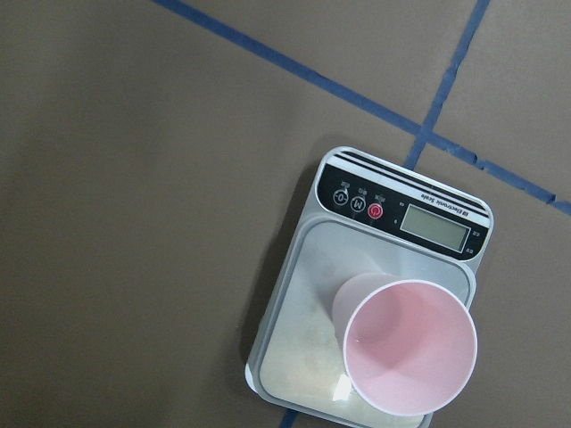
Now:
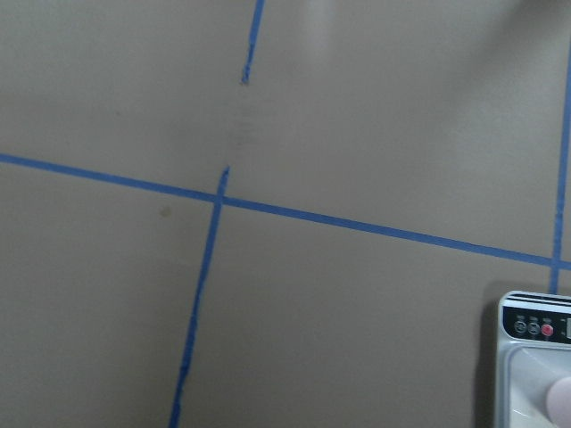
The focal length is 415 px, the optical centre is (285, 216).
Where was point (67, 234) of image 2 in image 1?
out of view
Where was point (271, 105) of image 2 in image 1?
out of view
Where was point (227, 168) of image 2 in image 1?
out of view
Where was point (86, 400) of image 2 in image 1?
out of view
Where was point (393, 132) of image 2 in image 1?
out of view
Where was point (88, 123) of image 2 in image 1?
out of view
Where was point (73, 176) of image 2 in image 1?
out of view
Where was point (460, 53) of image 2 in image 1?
out of view
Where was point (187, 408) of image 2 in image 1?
out of view
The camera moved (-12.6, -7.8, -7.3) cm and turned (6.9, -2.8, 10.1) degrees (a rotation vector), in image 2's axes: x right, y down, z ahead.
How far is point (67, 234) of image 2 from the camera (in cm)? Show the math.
Match in image 1: out of view, so can't triangulate
Estimated depth: about 48.4 cm
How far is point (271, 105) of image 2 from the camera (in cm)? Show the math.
Match in image 1: out of view, so can't triangulate
Estimated depth: about 50.3 cm
